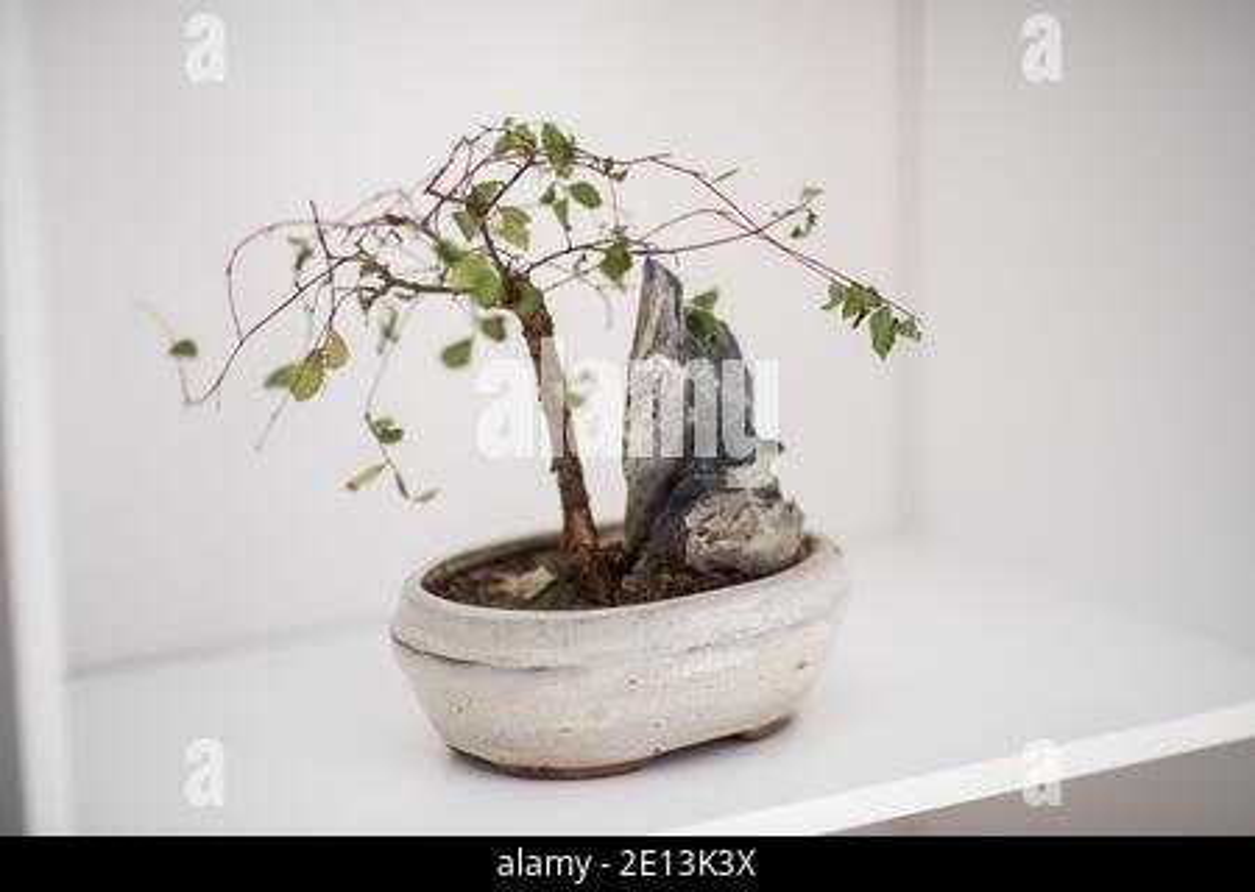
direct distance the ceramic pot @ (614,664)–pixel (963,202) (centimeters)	42.6
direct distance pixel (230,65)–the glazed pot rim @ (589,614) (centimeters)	35.9
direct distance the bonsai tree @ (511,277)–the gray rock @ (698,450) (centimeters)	10.9
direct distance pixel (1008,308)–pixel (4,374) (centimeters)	56.9
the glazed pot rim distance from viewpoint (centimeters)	80.0
